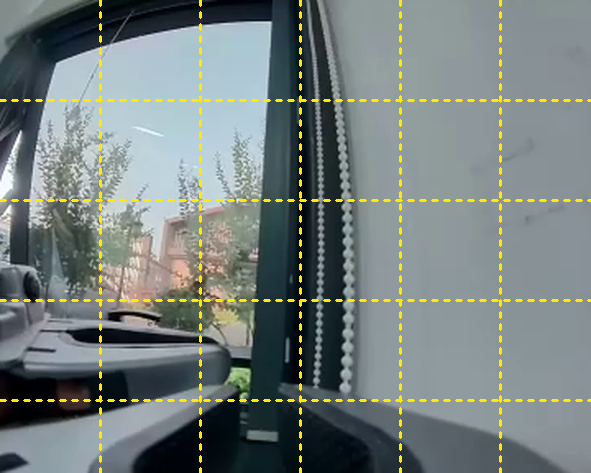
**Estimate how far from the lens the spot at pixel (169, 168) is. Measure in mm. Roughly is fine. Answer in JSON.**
{"answer_mm": 452}

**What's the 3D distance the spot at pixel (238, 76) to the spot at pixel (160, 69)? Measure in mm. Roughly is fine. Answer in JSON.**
{"answer_mm": 191}

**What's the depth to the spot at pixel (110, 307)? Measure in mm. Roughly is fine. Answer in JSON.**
{"answer_mm": 428}

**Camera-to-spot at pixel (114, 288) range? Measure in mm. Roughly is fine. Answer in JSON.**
{"answer_mm": 433}

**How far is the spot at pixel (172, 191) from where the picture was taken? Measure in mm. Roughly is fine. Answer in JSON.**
{"answer_mm": 450}

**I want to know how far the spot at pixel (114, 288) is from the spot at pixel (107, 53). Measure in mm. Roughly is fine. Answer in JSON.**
{"answer_mm": 609}

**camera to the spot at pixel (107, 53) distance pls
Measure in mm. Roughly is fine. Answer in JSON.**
{"answer_mm": 465}

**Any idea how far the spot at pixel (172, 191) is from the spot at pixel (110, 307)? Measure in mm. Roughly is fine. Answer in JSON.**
{"answer_mm": 288}

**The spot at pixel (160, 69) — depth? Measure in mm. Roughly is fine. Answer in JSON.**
{"answer_mm": 468}

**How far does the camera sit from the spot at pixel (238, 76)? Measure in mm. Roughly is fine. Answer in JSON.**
{"answer_mm": 476}

